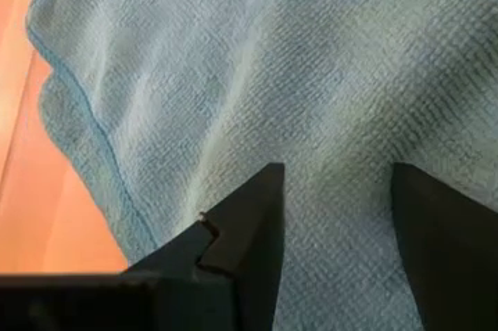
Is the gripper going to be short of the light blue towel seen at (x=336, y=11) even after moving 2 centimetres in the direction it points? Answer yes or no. yes
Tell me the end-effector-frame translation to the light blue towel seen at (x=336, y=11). right by 0.1 centimetres / up by 3.6 centimetres / forward by 3.1 centimetres
